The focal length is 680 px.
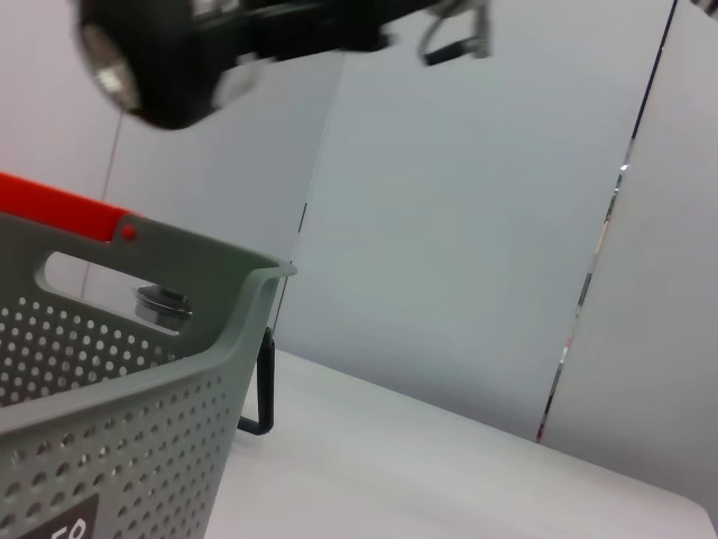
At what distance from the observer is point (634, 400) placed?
2.817 ft

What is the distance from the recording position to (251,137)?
791 mm

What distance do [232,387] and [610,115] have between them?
0.692 metres

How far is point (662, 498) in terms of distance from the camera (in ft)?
2.498

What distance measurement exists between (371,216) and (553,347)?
294 millimetres

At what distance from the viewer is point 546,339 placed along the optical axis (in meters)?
0.884

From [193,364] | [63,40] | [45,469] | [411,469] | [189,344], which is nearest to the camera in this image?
[45,469]

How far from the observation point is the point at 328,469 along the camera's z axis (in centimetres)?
59.2

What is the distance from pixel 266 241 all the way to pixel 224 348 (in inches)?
23.65

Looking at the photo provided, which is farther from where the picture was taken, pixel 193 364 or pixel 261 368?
pixel 261 368

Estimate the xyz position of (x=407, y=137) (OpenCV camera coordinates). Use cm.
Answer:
(7.5, -18.4, 91.8)

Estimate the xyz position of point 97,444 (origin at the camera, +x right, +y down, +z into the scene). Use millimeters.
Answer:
(-86, 58, 234)

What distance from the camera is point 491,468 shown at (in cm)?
70.5

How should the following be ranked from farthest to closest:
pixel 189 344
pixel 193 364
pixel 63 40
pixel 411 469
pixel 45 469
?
pixel 411 469, pixel 63 40, pixel 189 344, pixel 193 364, pixel 45 469

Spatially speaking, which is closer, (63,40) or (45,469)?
(45,469)

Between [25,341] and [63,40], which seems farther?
[63,40]

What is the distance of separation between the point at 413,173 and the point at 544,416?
0.361 meters

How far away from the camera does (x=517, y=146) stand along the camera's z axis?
88.3cm

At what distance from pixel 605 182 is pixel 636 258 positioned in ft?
0.336

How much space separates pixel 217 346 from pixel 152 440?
0.163ft

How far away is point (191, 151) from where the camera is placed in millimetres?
694

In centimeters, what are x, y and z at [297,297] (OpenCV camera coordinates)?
(-7.6, 3.2, 96.7)

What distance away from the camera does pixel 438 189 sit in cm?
91.1
